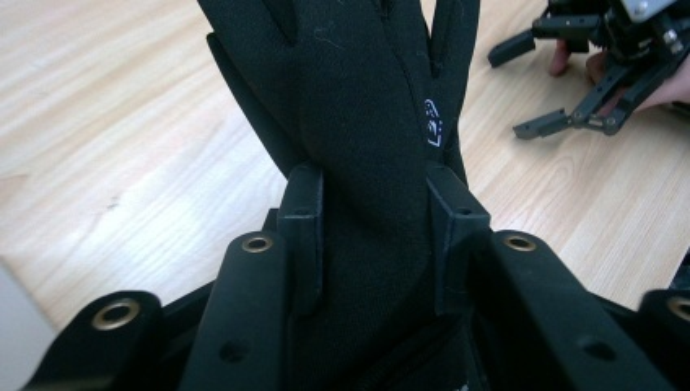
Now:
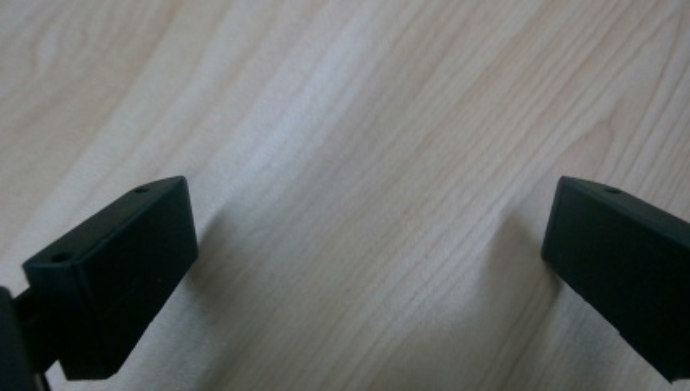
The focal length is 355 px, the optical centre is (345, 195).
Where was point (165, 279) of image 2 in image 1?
on the gripper
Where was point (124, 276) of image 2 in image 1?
on the gripper
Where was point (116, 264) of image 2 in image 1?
on the gripper
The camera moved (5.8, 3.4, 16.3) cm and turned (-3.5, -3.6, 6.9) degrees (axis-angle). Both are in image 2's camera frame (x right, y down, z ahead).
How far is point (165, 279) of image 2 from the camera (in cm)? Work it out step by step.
Match in image 1: it moves with the camera, so can't triangulate
Estimated depth: about 7.1 cm
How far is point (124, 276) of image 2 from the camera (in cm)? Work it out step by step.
Match in image 1: it moves with the camera, so can't triangulate
Estimated depth: about 6.0 cm
